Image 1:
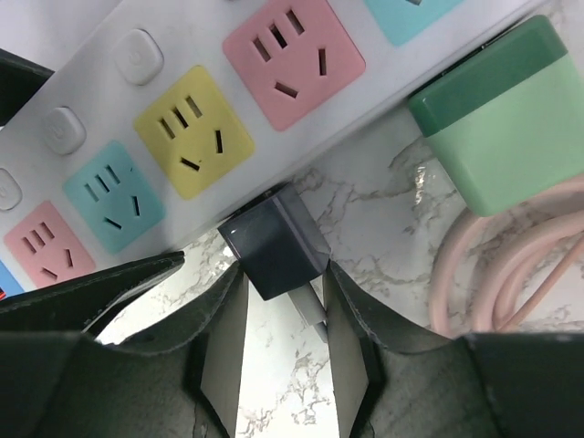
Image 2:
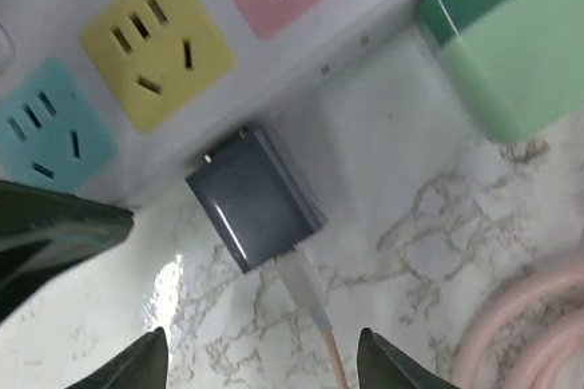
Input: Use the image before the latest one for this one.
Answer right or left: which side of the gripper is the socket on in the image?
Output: left
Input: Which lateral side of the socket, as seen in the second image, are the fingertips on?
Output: right
